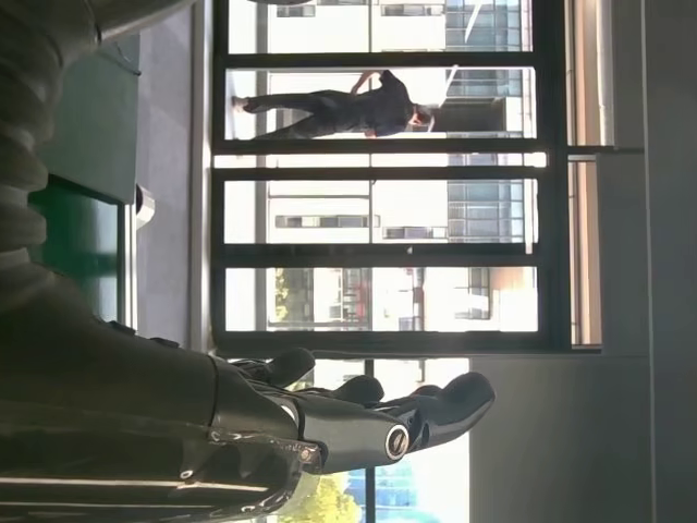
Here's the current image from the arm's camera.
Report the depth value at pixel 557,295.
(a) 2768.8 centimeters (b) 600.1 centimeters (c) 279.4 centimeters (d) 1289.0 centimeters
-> c
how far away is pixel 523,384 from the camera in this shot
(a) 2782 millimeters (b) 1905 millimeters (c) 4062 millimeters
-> a
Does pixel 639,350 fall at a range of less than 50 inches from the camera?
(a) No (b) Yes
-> a
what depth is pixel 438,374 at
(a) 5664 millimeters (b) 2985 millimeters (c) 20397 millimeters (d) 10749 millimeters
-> b
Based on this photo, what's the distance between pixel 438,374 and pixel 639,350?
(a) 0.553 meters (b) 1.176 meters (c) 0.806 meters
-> b
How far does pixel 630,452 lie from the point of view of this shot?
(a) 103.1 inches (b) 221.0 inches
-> a
